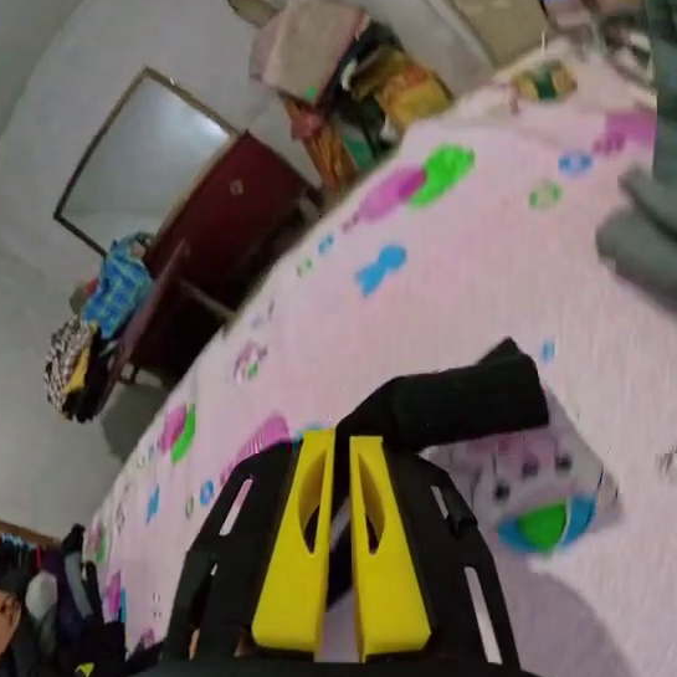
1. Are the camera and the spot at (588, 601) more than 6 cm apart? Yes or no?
yes
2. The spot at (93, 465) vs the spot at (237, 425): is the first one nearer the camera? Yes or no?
no
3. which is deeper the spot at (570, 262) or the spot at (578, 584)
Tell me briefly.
Looks like the spot at (570, 262).
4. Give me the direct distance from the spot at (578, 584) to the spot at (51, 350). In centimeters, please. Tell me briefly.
About 225.0 cm apart.
